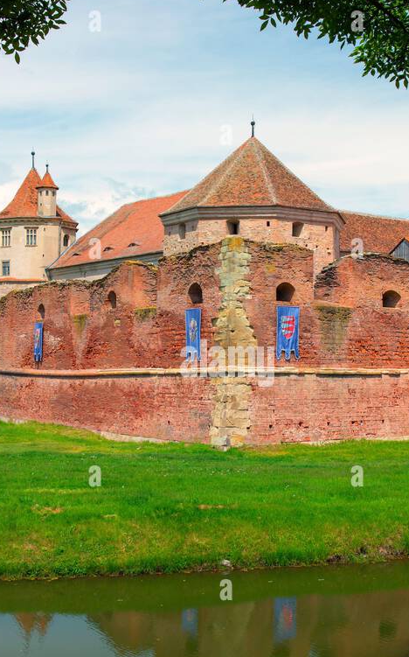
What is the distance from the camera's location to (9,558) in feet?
35.9

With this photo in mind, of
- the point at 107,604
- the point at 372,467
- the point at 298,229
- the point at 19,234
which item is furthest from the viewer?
the point at 19,234

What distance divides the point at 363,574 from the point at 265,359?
9.91 metres

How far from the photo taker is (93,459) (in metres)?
19.0

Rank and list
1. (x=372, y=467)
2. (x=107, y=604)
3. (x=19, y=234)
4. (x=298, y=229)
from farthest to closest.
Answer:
(x=19, y=234) > (x=298, y=229) > (x=372, y=467) > (x=107, y=604)

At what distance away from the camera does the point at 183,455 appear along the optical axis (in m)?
19.2

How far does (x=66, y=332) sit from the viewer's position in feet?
90.7

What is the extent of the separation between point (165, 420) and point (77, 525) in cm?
1039

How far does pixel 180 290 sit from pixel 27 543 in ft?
39.3

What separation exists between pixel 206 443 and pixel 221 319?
3.04m

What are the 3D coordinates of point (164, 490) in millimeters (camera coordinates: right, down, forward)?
(-661, 2677, 13957)

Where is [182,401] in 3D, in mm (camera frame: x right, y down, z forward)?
(-570, 1862, 21741)

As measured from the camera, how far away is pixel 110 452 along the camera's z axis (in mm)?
20850

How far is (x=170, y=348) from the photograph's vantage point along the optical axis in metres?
22.5

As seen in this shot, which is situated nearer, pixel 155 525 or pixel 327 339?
pixel 155 525

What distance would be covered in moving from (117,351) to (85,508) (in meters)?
12.4

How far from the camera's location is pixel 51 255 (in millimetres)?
60971

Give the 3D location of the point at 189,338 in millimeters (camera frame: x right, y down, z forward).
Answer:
(-392, 284, 22018)

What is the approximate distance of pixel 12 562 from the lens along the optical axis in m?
10.9

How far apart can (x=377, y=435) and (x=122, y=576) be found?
12762mm

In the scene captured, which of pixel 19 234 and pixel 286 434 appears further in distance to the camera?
pixel 19 234

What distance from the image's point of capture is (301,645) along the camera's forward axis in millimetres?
8563

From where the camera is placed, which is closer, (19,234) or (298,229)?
(298,229)
